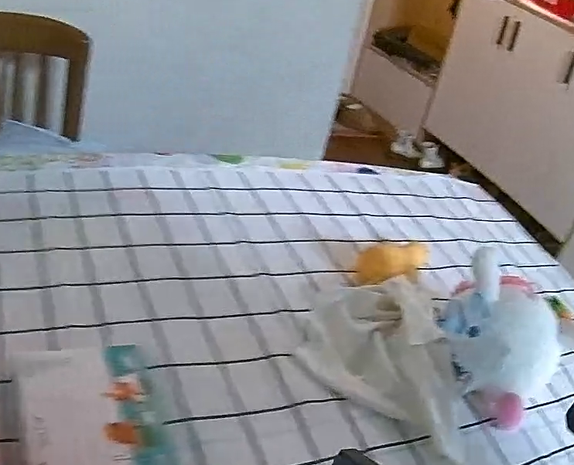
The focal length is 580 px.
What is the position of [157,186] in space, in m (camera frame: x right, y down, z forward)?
(-0.130, -0.048, 0.577)

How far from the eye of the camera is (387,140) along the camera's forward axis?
3011 mm

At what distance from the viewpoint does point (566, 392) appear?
486 mm

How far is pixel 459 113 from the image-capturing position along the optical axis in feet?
8.807

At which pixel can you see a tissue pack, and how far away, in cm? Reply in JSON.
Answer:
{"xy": [98, 430], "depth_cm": 29.6}

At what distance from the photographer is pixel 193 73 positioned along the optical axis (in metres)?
1.319

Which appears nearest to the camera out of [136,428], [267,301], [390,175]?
[136,428]

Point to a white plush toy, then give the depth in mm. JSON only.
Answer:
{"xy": [500, 337], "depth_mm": 395}

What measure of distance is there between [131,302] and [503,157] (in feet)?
7.754

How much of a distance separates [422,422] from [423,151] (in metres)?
2.581

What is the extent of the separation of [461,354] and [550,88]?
7.182 ft

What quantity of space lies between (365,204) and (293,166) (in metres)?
0.099

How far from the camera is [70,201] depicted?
51.6cm

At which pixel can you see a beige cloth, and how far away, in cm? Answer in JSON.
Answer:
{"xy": [384, 345], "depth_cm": 43.2}

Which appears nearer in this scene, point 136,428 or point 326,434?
point 136,428

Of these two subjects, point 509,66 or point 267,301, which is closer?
point 267,301

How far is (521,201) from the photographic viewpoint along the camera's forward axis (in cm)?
241.8

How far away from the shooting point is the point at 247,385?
1.276ft

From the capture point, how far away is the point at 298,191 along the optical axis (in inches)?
25.51

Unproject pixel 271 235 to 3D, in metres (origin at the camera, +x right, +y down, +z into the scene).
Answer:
(-0.014, 0.003, 0.559)

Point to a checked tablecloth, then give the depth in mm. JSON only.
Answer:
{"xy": [83, 268], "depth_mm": 443}
